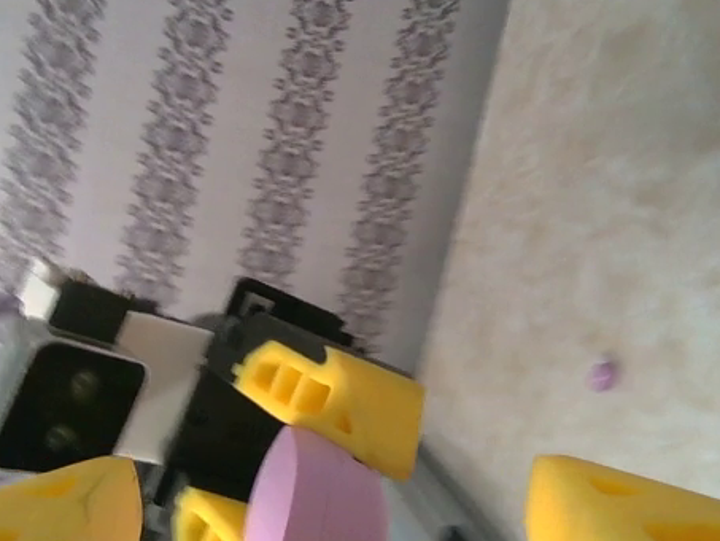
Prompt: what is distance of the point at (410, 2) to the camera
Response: approximately 29.7 inches

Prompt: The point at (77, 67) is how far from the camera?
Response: approximately 25.9 inches

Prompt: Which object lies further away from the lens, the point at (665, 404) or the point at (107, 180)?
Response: the point at (107, 180)

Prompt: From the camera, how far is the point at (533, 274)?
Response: approximately 23.3 inches

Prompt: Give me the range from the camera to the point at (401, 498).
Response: approximately 30.3 inches

